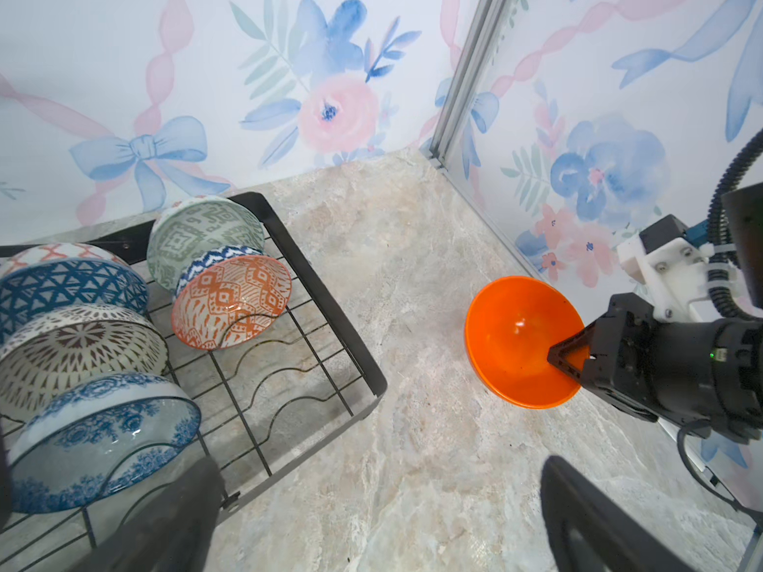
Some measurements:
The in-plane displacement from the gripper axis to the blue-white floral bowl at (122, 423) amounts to 23 centimetres to the left and 15 centimetres down.
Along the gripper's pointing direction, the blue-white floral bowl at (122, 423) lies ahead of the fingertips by 15 centimetres.
